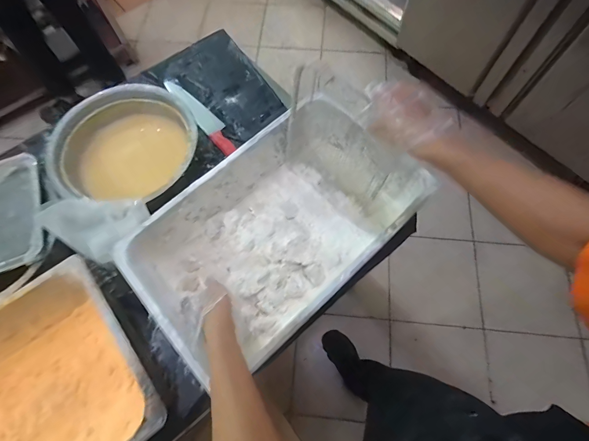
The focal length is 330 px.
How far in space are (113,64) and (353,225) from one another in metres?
1.694

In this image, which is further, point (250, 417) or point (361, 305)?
point (361, 305)

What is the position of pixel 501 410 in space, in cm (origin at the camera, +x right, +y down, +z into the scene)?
(80.8, 74.3, 127.6)

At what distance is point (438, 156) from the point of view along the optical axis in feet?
1.367

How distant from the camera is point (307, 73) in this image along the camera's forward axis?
1734mm

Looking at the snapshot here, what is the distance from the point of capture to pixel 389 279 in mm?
1466

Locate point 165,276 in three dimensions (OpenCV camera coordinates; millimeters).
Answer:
(-269, 117, 678)

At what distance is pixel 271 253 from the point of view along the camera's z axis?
693 millimetres

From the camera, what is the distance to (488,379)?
1.339m

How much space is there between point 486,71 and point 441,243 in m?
0.828

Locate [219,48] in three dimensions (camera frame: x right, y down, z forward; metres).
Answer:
(-0.214, -0.488, 0.925)

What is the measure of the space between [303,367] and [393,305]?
477 mm

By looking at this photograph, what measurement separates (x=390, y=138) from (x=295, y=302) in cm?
37.5

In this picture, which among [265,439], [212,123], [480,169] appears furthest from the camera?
[212,123]

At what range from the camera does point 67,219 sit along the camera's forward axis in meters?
0.555

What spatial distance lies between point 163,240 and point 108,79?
152.8 centimetres

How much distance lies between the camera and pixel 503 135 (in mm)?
1694

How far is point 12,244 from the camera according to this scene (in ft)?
1.995

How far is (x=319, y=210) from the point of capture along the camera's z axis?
0.707m

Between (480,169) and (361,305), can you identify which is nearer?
(480,169)

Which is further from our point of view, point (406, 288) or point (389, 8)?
point (389, 8)

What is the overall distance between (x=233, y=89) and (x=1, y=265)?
63.1 cm

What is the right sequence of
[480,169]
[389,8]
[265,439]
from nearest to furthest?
[265,439], [480,169], [389,8]
